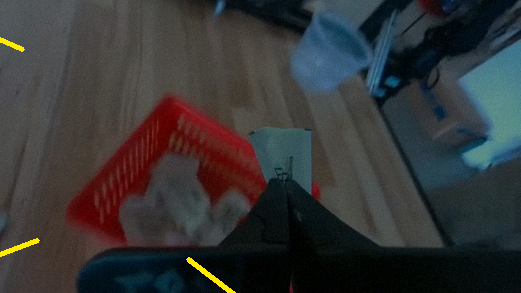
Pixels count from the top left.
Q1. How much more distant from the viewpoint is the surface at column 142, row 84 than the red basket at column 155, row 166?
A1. Estimated 41 mm.

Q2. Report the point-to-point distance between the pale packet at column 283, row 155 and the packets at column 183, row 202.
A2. Roughly 121 mm.

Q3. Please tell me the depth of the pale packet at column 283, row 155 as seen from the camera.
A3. 109 mm from the camera.

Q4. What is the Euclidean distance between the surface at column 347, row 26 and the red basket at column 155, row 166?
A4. Around 371 mm.

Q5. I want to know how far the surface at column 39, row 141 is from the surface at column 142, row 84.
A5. Close to 103 mm.

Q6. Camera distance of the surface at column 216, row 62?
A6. The camera is 340 mm from the surface at column 216, row 62.

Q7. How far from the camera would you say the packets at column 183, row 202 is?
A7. That's 201 mm.

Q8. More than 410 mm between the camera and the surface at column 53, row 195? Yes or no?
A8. No

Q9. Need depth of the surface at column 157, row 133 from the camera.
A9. It's about 207 mm away.

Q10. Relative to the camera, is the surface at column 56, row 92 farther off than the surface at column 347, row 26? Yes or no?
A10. No

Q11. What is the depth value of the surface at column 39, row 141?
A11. The depth is 195 mm.

